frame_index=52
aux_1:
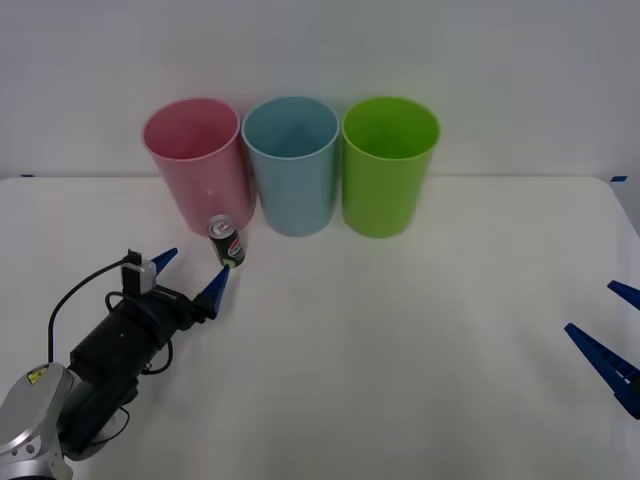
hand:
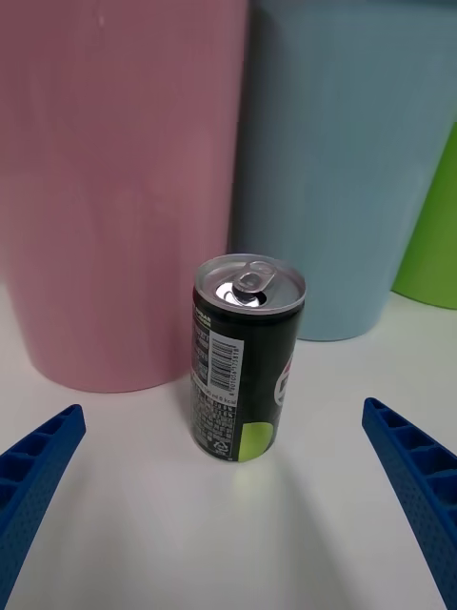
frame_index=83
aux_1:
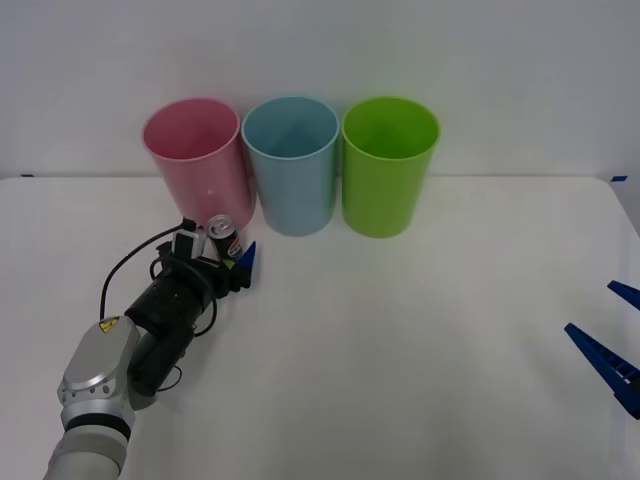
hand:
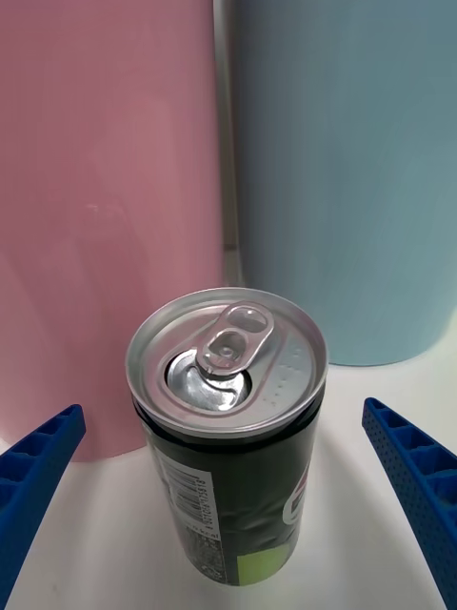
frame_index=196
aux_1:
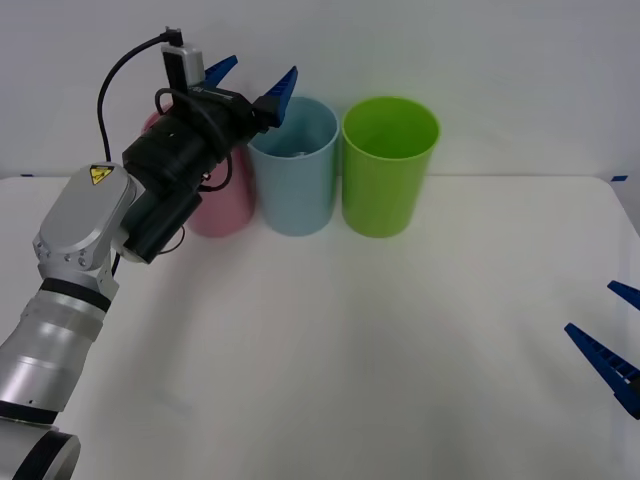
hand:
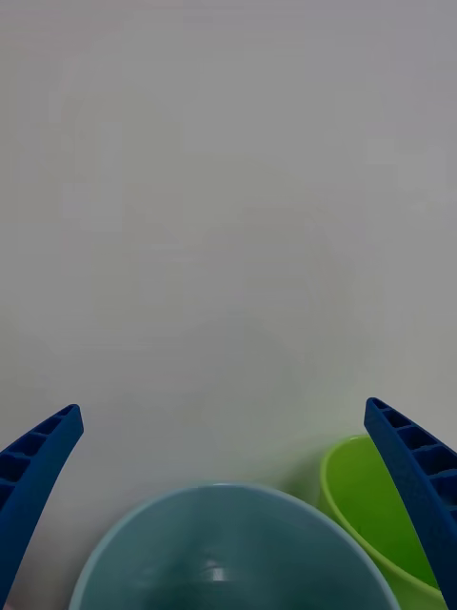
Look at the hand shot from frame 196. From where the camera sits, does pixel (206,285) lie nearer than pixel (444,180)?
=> Yep
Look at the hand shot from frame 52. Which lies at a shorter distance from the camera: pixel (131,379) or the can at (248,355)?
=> can at (248,355)
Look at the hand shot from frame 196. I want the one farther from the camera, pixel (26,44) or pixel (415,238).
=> pixel (415,238)
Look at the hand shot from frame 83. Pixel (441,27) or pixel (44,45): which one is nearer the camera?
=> pixel (44,45)
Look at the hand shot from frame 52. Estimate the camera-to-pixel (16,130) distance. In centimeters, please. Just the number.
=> 15.8
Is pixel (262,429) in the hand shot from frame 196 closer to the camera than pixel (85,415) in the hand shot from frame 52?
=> Nope
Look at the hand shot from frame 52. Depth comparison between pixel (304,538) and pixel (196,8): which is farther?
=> pixel (304,538)
